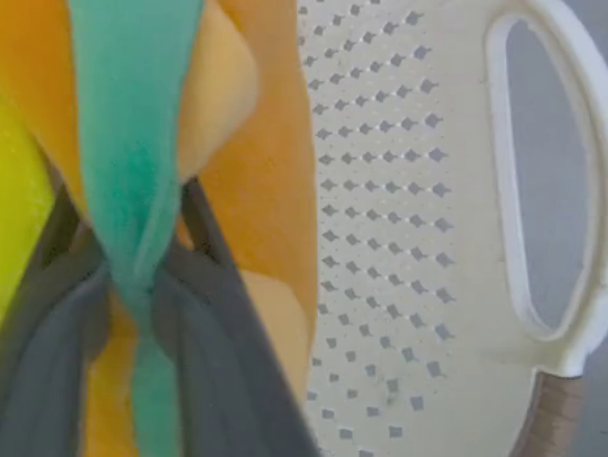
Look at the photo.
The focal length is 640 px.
Q: Which of the two, point 337,244 or point 436,201, is further from the camera?
A: Point 337,244
Q: How much distance separates the camera from point 403,342?
A: 26.6 centimeters
Q: What is the distance between the basket near 385,132 and point 337,244, measured point to point?
A: 6.3 centimeters
